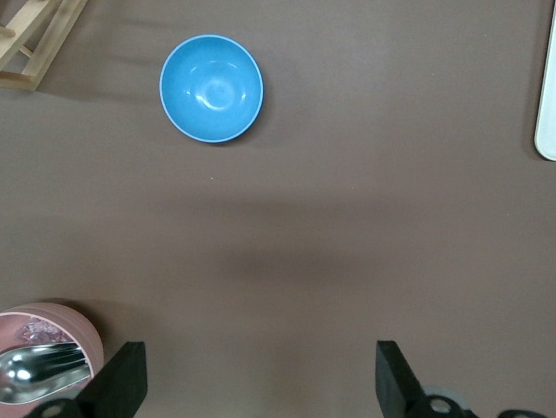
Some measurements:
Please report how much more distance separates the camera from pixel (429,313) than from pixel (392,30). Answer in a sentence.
I'd say 3.5 in.
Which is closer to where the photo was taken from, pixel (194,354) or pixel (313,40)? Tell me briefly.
Pixel (313,40).
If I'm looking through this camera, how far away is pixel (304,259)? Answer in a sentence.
The camera is 23.6 in from pixel (304,259).
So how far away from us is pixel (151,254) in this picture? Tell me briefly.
Depth: 24.1 in.
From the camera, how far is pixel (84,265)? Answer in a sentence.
The camera is 24.6 in from pixel (84,265).
